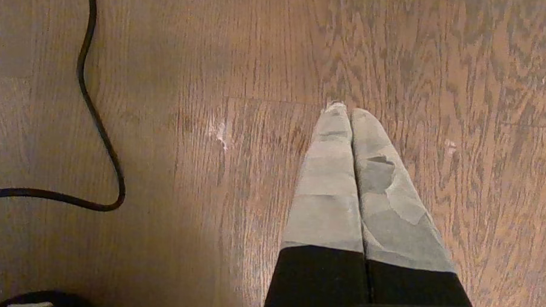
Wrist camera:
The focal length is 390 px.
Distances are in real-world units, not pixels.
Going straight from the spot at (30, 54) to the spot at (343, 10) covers 17 inches.
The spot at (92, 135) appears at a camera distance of 22 inches.
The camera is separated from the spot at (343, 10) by 20 inches.
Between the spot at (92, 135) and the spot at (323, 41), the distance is 14 inches.
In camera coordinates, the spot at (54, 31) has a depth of 21 inches.
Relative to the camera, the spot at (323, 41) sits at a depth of 21 inches.
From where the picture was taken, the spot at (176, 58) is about 21 inches away.
